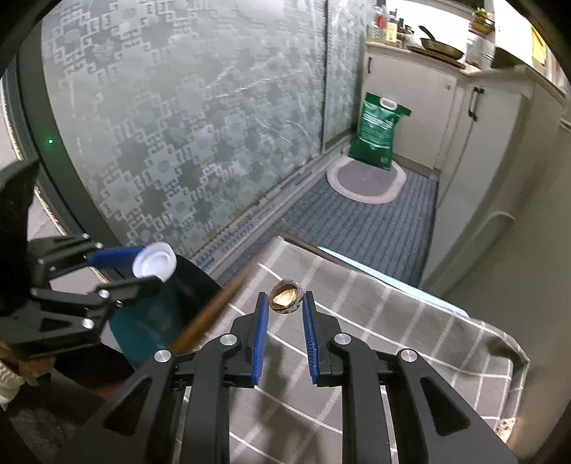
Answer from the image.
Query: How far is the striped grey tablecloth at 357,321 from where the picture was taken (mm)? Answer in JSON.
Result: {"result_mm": 159}
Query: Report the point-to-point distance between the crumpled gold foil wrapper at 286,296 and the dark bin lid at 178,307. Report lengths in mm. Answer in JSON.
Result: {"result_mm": 493}
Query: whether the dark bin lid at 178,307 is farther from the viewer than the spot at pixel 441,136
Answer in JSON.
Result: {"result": false}
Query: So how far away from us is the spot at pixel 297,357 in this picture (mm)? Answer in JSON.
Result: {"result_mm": 145}
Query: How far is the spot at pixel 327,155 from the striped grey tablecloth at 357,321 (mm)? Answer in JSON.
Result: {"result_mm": 1031}
